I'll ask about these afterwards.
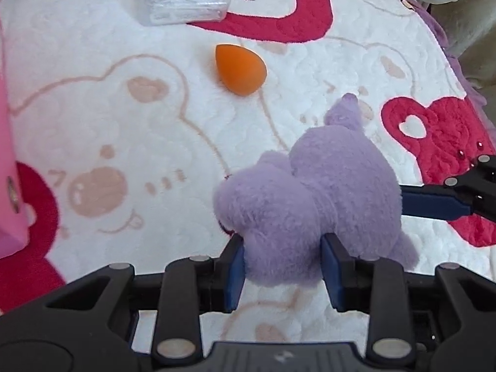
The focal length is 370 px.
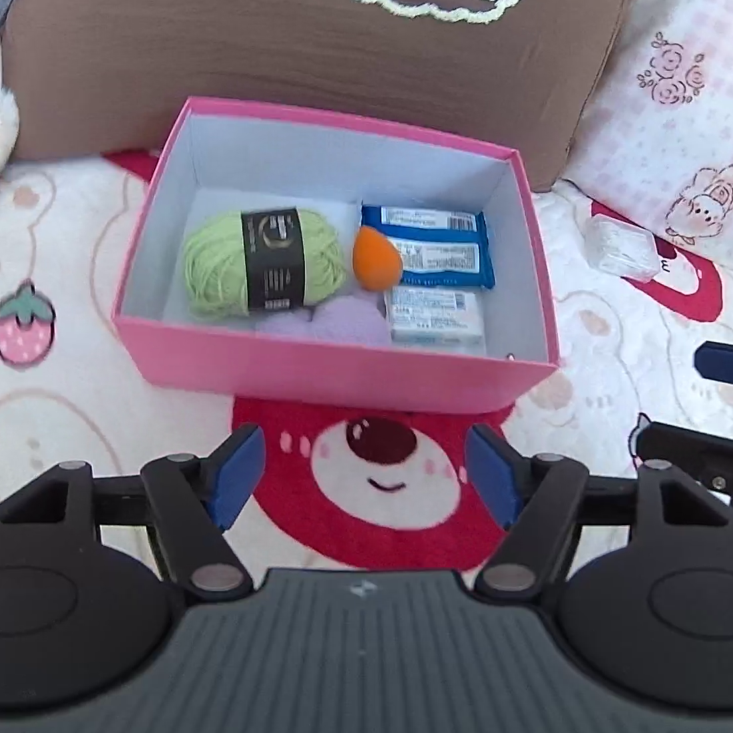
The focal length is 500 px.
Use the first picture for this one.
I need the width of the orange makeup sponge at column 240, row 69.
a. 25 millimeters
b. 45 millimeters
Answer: b
